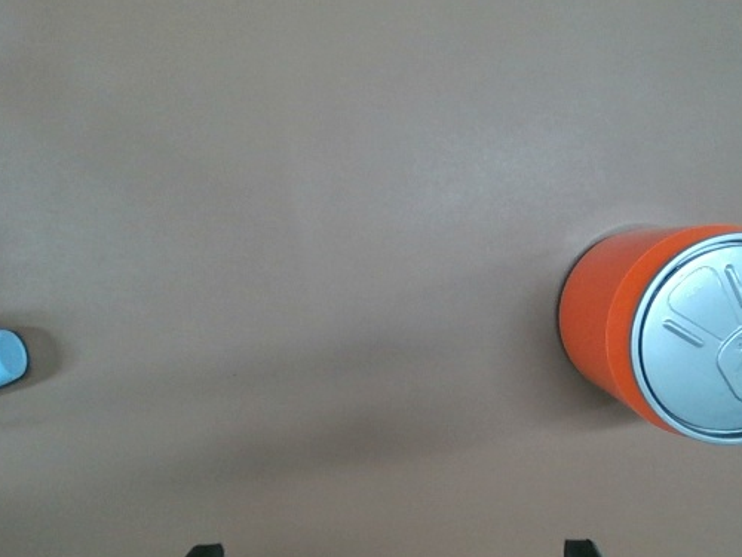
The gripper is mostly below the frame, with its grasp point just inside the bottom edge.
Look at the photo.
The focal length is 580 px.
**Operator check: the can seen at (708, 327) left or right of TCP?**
right

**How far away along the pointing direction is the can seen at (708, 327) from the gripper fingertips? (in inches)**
10.8

